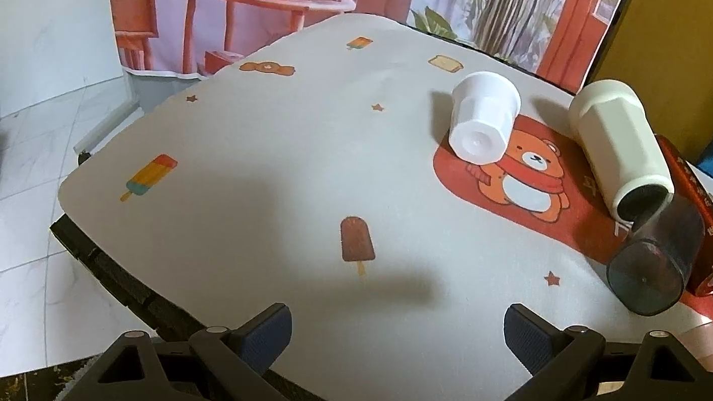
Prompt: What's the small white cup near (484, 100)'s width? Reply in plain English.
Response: About 53 mm, judging by the image.

